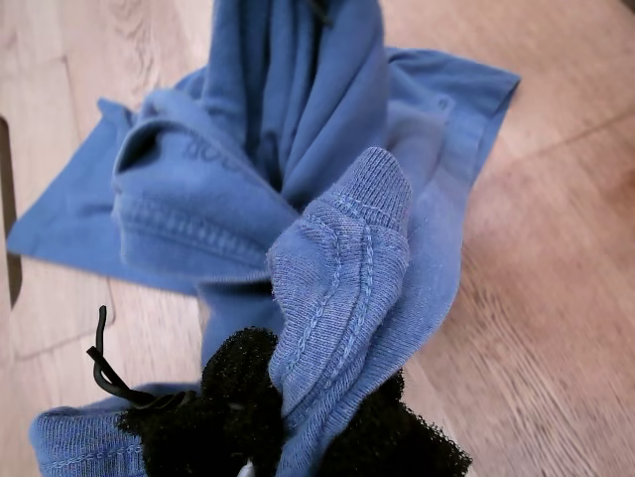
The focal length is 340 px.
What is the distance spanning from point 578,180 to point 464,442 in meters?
0.214

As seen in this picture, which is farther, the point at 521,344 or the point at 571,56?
the point at 571,56

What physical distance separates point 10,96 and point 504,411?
19.95 inches

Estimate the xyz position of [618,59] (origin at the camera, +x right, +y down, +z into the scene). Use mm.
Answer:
(268, -157, 307)

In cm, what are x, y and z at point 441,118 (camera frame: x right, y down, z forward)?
(10.2, -9.7, 29.1)

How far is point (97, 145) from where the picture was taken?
1.020 ft

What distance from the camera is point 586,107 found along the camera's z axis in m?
0.296

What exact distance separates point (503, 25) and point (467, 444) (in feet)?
1.177

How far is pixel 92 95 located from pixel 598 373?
0.469 m

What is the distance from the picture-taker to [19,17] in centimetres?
37.8

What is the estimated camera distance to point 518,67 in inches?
12.37

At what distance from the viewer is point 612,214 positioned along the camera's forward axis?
10.35 inches

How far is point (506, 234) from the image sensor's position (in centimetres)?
26.4

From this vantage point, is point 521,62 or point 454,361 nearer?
point 454,361

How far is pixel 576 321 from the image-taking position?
239 mm

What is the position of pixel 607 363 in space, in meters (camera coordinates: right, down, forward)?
(0.191, 0.085, 0.229)

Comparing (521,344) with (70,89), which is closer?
(521,344)

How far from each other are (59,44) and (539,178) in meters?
0.476

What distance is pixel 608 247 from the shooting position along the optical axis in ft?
0.835

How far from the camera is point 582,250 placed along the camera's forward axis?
0.255 metres

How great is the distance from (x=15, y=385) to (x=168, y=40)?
325 mm
